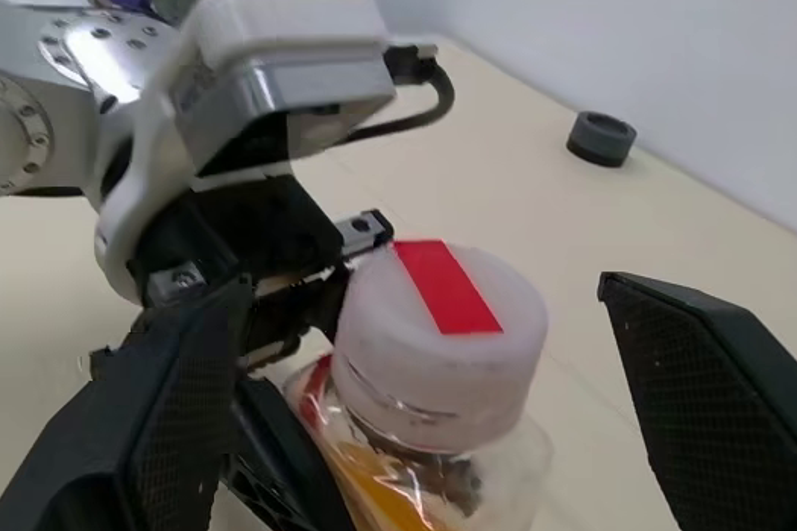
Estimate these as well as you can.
### Planning a pinch grasp on the white cap at (442, 393): how wide is it in centimeters? Digits only.
3.6

